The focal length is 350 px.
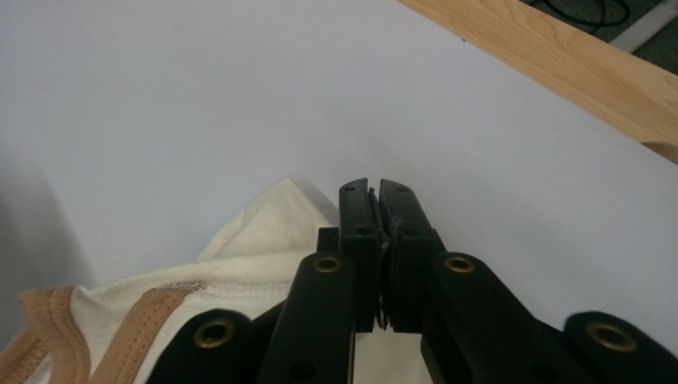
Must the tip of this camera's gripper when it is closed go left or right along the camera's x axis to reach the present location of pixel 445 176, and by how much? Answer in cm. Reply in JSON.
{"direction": "right", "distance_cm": 5.0}

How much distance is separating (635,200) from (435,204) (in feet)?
0.342

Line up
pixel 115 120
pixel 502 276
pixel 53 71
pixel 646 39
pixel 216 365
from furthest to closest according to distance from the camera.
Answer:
pixel 646 39, pixel 53 71, pixel 115 120, pixel 502 276, pixel 216 365

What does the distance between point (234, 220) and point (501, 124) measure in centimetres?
16.6

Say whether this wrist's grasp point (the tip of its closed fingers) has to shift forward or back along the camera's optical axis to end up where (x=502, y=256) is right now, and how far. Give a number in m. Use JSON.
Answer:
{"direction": "forward", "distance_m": 0.058}

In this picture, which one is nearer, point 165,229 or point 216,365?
point 216,365

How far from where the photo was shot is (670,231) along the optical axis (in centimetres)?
17.2

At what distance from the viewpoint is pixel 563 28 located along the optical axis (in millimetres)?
281

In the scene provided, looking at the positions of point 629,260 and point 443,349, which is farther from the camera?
point 629,260

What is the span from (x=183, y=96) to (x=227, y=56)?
0.046 m

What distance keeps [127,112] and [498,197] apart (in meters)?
0.240

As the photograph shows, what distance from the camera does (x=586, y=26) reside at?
117.3cm

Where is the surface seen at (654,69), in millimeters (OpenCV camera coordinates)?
(231, -89, 253)

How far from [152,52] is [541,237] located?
0.290 metres

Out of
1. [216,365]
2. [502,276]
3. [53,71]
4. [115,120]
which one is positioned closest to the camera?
[216,365]

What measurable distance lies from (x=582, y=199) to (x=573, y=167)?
0.067ft

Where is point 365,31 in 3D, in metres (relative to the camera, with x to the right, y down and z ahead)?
(0.020, -0.120, 0.260)

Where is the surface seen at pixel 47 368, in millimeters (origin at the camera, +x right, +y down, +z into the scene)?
(-116, 71, 138)

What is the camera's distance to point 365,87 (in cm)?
23.0

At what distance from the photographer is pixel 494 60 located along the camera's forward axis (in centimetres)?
23.8

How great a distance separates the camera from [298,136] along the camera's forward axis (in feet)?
0.700

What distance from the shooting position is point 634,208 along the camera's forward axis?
17.9 cm

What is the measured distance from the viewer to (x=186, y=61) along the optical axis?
0.838ft

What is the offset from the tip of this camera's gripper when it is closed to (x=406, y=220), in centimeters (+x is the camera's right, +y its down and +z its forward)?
(0.8, 0.0, -2.8)

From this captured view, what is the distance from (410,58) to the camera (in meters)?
0.242

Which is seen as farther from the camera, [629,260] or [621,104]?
[621,104]

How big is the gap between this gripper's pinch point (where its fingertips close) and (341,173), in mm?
88
